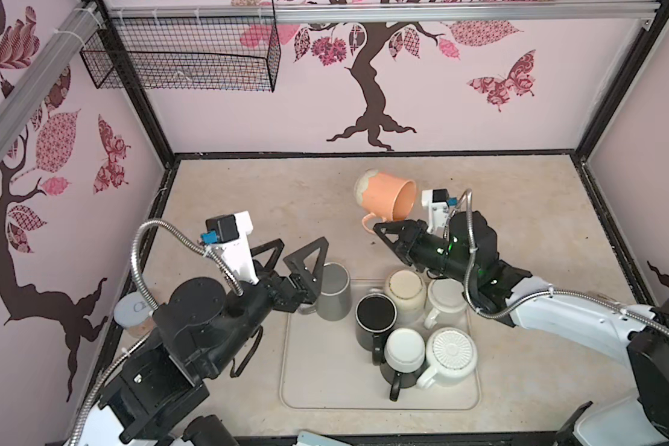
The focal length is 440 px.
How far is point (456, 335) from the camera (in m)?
0.81
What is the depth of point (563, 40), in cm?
104.7
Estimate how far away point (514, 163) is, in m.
1.22
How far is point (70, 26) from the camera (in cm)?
83.1
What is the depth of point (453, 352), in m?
0.80
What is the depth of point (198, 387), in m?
0.47
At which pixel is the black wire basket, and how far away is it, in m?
(168, 44), 0.974 m
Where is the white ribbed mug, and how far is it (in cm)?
(452, 352), 79.8 cm
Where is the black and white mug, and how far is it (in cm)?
(405, 352), 78.7 cm
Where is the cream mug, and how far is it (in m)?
(408, 286), 0.875 m
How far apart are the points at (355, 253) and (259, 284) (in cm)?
50.3
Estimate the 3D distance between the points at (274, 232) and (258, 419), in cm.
42.0
